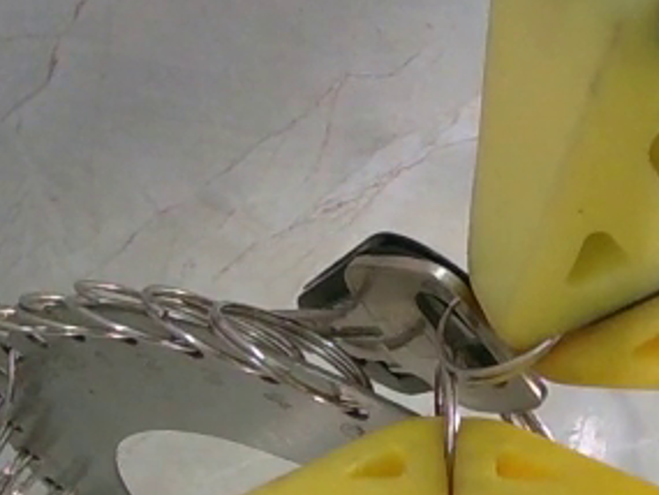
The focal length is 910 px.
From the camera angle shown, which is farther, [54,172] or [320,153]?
[320,153]

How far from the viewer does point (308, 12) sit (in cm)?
30.1

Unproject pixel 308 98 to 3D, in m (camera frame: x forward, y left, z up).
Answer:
(0.286, 0.006, 0.047)

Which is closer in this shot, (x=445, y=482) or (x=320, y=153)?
(x=445, y=482)

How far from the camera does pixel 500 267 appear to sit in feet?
0.28

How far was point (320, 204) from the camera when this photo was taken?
27.2 cm

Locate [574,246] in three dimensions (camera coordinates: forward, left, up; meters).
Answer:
(0.075, -0.021, 0.000)

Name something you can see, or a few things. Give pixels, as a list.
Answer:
- keyring (114, 359)

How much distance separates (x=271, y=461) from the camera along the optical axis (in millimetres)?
238

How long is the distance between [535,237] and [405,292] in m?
0.04

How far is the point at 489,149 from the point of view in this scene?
87mm

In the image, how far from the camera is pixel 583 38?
6.7 centimetres

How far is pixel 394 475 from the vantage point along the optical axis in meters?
0.08

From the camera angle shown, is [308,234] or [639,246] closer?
[639,246]

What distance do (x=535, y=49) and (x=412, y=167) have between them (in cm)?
20.9

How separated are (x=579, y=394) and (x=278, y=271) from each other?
94 mm

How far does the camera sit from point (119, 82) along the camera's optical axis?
0.27 metres

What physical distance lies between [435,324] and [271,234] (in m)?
0.16
